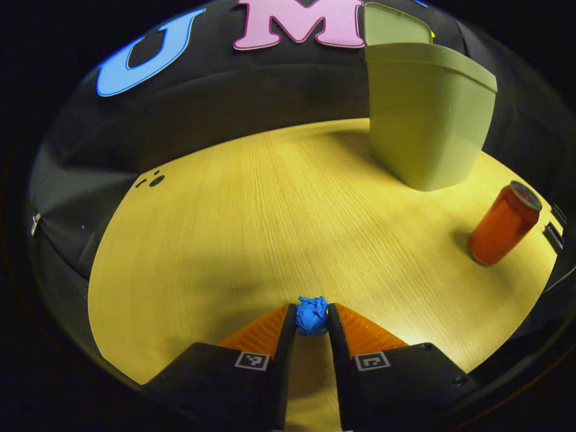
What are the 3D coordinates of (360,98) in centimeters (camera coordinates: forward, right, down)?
(46.3, 21.1, -42.1)

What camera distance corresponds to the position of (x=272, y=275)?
0.192 metres

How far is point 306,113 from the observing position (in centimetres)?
49.1

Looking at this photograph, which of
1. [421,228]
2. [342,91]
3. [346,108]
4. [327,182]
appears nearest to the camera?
[421,228]

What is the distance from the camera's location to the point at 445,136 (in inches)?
6.60

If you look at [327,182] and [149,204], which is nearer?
[327,182]

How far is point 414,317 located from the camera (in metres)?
0.125

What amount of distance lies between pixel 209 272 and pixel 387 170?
33.3 centimetres

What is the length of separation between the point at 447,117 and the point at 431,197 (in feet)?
0.469

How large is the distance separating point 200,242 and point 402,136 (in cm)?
34.6

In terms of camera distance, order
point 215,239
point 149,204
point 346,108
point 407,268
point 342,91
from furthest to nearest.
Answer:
point 346,108 → point 342,91 → point 149,204 → point 215,239 → point 407,268

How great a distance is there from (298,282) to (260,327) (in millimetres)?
87

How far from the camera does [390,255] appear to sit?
0.598ft

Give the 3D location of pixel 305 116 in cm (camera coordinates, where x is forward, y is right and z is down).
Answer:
(50.2, 4.4, -33.7)

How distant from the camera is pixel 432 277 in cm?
14.9

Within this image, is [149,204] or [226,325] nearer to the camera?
[226,325]

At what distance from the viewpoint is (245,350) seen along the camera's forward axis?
0.072 m

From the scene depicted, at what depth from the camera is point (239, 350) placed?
65 mm

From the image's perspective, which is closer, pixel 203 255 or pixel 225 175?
pixel 203 255

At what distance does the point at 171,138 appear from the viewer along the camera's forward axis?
1.442 feet

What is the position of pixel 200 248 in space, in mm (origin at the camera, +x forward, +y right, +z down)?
(236, -118, 47)

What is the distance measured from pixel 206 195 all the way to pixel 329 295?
276 millimetres

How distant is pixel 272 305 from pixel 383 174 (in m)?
0.280
